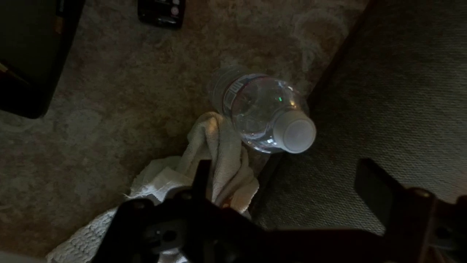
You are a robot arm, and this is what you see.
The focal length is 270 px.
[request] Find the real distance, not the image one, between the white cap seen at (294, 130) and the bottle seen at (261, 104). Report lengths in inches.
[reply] 1.5 in
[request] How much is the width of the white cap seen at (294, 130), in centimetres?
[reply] 3.0 cm
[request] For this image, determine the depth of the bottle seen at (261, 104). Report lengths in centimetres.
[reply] 20.7 cm
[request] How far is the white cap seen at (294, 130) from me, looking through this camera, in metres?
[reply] 0.183 m
